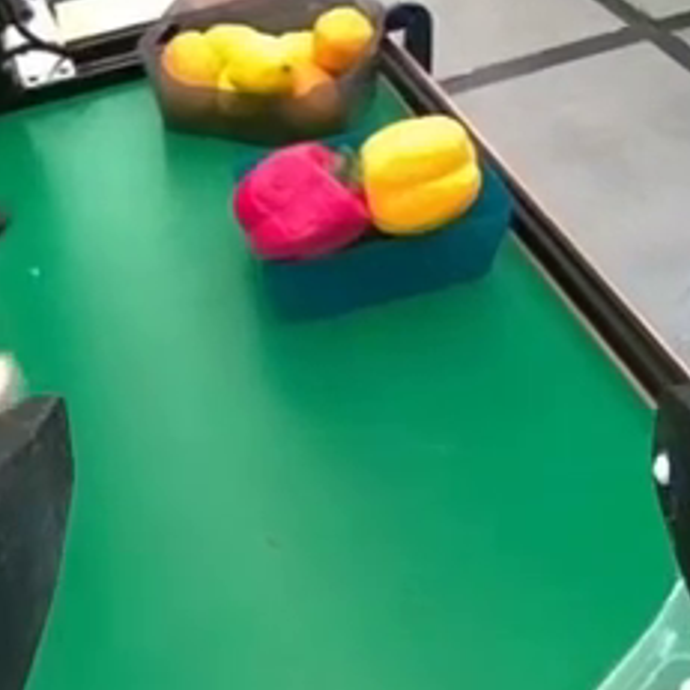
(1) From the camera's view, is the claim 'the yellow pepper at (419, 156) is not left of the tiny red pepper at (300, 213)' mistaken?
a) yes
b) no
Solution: b)
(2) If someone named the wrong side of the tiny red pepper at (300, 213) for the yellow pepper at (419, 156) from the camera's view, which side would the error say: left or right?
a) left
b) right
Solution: a)
